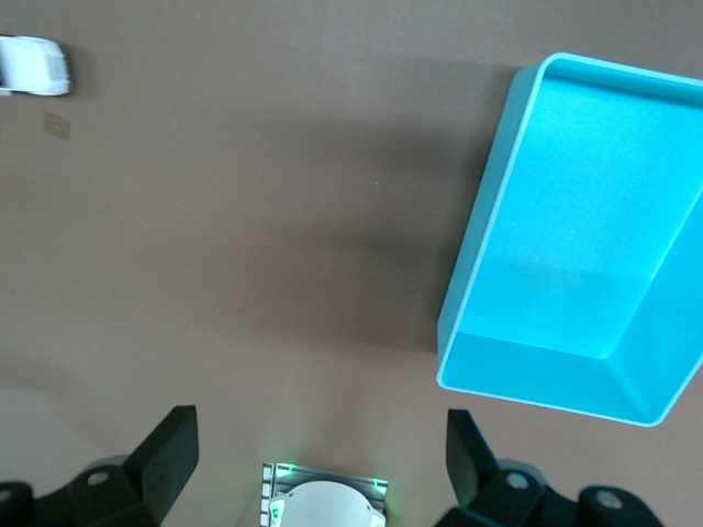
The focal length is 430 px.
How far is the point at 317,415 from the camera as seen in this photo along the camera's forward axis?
0.608m

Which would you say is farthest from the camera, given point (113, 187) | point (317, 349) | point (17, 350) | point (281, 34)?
point (17, 350)

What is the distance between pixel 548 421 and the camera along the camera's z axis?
0.579 meters

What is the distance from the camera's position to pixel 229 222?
0.490 metres

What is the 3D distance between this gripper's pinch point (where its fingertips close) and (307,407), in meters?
0.466

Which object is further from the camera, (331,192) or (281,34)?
(331,192)

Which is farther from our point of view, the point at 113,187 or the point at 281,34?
the point at 113,187

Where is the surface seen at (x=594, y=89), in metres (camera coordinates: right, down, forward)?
(0.227, -0.166, 0.397)

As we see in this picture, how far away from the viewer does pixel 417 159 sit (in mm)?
443

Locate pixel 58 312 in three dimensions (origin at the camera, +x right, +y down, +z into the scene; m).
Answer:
(-0.397, 0.063, 0.565)

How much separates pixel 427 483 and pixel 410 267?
0.372 meters

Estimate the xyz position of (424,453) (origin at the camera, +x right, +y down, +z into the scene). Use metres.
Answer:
(0.104, 0.278, 0.624)

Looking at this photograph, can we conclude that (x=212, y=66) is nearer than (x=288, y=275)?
Yes

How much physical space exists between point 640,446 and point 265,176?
619mm

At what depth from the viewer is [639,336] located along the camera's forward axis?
1.578ft

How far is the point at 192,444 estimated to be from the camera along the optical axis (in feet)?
0.475

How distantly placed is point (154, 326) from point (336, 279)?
0.258 meters

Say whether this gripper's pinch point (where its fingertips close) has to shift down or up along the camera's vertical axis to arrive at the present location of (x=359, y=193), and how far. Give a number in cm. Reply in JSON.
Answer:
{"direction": "up", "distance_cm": 13.8}

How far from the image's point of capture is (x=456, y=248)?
482mm

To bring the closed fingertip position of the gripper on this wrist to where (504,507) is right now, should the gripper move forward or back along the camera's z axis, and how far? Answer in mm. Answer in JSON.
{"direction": "back", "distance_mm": 68}

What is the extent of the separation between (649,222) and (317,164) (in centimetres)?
35.9

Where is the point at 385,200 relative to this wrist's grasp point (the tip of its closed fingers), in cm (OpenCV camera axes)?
(4.4, -13.1, 30.0)

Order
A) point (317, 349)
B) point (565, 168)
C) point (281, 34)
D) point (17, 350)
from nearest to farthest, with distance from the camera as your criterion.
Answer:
point (281, 34), point (565, 168), point (317, 349), point (17, 350)

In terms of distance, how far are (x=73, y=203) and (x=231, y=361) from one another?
27.4 centimetres

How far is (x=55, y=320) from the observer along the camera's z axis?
22.49 inches

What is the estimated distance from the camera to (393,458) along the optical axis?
63.3 centimetres

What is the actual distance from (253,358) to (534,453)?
42.3cm
